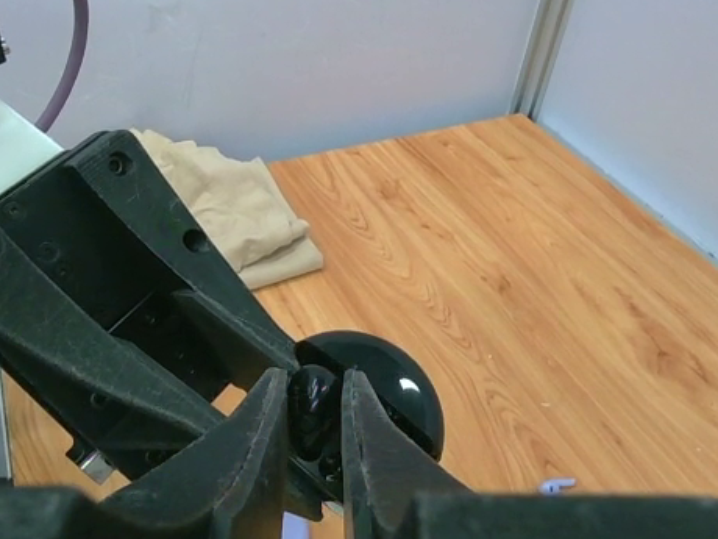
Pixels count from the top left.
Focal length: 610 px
Operator: Which sits in front relative to the camera, point (657, 374) or point (327, 44)?
Robot: point (657, 374)
Operator: From this vantage point, how far off is point (508, 438)? I need it in cm.
Robot: 48.5 cm
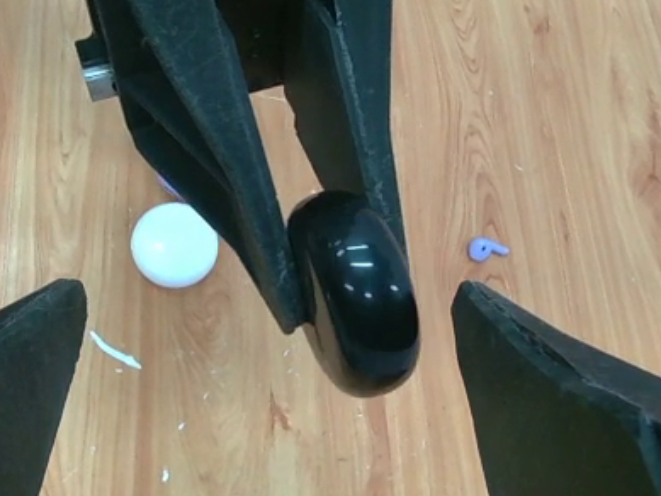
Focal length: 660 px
Operator: Which sits in front relative to the camera, point (221, 112) or point (398, 418)?
Robot: point (221, 112)
Operator: From this vantage point, how far off is point (9, 219)? I need it in cm.
Robot: 35.6 cm
